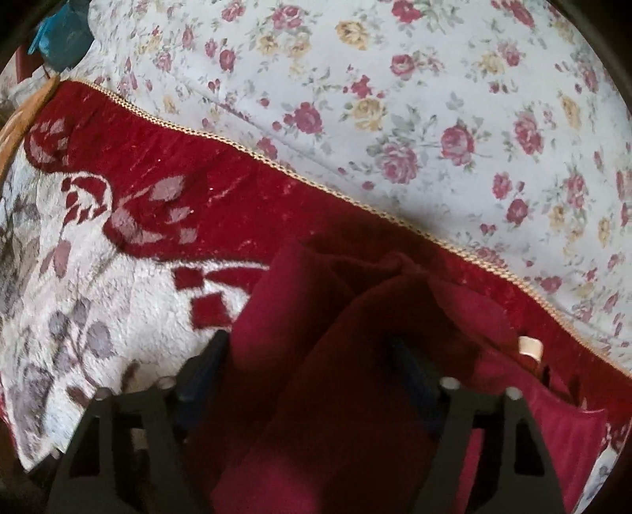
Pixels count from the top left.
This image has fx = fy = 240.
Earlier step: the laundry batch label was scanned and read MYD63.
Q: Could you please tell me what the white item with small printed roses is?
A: It appears to be a floral-patterned sheet or similar fabric covering.
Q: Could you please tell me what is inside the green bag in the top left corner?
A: The bag is blue, not green; its contents aren't visible.
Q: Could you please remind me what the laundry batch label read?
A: It read MYD63.
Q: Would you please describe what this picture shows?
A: A pair of dark gripper jaws is positioned over a crumpled dark red cloth item lying on a plush red and white blanket, beside a white fabric with a floral print.
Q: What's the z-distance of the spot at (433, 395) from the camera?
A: roughly 6.4 cm
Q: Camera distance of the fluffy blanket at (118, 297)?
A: roughly 12.7 cm
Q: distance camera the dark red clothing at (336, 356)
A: roughly 9.8 cm
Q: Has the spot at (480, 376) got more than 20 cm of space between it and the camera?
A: no
